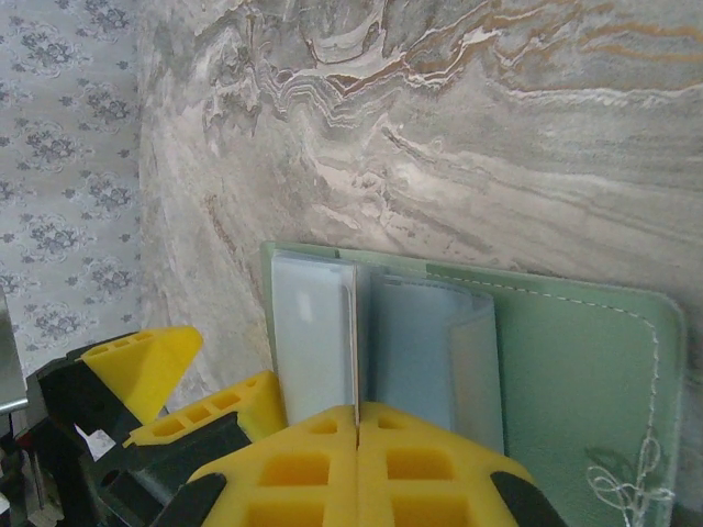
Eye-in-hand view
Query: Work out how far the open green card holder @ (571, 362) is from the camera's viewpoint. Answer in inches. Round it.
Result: It's 3 in away.
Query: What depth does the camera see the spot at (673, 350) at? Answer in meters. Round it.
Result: 0.07 m from the camera.
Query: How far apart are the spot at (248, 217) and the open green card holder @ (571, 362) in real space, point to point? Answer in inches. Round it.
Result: Looks like 7 in.
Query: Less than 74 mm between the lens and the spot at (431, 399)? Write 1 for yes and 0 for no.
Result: 0
